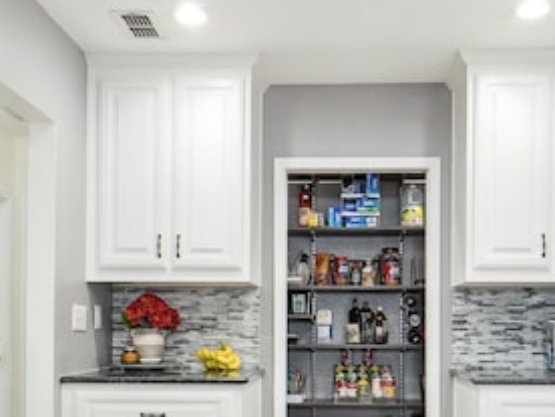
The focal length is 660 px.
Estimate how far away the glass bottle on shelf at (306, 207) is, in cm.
413.3
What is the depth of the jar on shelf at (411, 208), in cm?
404.7
